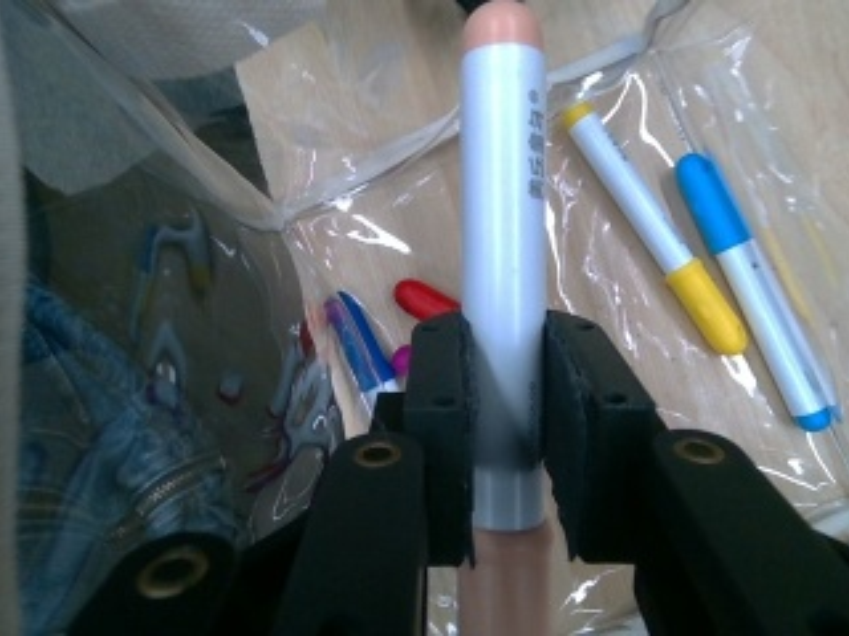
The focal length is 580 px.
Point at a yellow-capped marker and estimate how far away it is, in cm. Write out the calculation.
Position in the image: (709, 311)
Opposite edges: (574, 107), (738, 352)
Span in pixels = √((738 - 574)² + (352 - 107)²) = 295 px
Actual span ≈ 13.1 cm
Distance = focal length · actual span / span in pixels = 580 · 13.1 / 295 = 25.8 cm
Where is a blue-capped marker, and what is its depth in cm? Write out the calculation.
Position in the image: (799, 374)
Opposite edges: (688, 155), (824, 427)
Span in pixels = √((824 - 688)² + (427 - 155)²) = 304 px
Actual span ≈ 13.3 cm
Distance = focal length · actual span / span in pixels = 580 · 13.3 / 304 = 25.4 cm
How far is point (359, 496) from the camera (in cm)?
6.6
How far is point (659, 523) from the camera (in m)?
0.07
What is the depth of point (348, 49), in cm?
28.1
